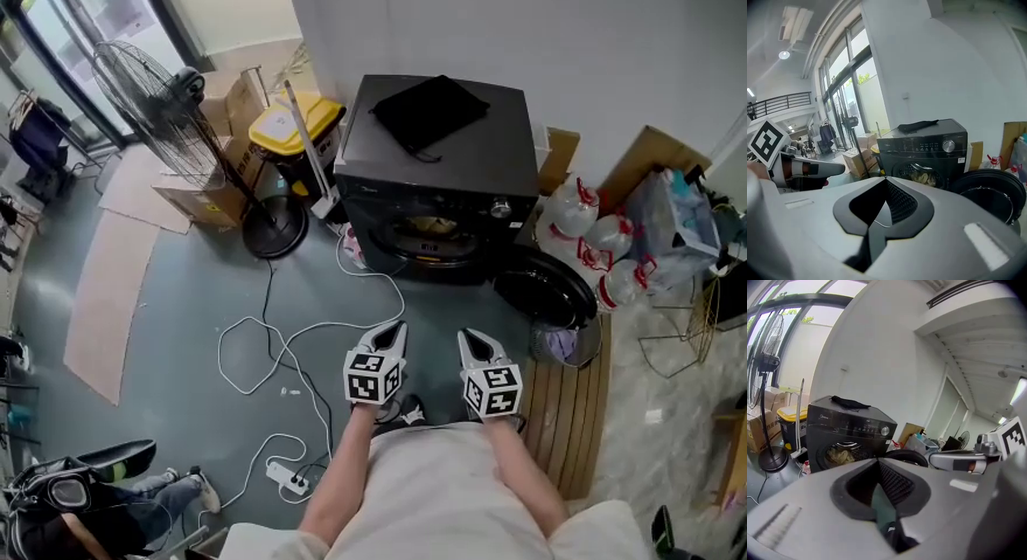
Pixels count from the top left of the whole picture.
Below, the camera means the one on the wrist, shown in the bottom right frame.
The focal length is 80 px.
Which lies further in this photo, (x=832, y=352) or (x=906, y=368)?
(x=906, y=368)

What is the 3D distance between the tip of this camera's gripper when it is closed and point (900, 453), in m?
0.522

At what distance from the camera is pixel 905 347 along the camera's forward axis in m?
1.096

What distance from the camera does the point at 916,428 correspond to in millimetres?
1769

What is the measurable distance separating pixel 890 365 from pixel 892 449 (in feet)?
4.131

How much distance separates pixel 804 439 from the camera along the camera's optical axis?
0.712 m

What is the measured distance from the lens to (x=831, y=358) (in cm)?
74.3

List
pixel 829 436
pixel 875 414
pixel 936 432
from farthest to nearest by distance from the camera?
1. pixel 936 432
2. pixel 875 414
3. pixel 829 436

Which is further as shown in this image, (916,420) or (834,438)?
(916,420)

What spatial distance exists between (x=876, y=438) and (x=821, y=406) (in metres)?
0.388

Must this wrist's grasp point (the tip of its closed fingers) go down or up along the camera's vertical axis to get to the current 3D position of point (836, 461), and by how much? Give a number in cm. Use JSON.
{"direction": "down", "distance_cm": 37.6}

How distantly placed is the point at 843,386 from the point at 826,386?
0.224 meters

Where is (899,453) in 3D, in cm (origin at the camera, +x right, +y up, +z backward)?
(9.3, -24.4, -58.1)

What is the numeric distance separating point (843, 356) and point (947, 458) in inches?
50.29

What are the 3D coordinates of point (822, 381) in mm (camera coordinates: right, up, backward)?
(-803, 497, -791)

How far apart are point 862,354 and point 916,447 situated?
1768 mm

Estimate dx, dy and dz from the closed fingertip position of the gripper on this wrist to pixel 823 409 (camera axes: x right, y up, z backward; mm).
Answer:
(-316, 105, -236)

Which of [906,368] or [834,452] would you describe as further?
[906,368]

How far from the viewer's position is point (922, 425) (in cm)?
188.4

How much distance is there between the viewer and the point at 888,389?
122.7 centimetres

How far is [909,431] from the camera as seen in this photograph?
1.706 m

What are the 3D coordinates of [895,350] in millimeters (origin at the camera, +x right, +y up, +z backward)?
(163, 1068, -1053)

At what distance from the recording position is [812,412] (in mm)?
326

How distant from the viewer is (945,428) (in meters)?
3.000

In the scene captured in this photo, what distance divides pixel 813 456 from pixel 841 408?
1.284 ft

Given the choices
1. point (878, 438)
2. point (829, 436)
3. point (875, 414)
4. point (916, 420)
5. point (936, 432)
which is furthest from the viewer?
point (936, 432)

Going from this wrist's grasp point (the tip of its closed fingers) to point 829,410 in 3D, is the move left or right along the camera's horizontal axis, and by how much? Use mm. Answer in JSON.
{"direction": "left", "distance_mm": 287}
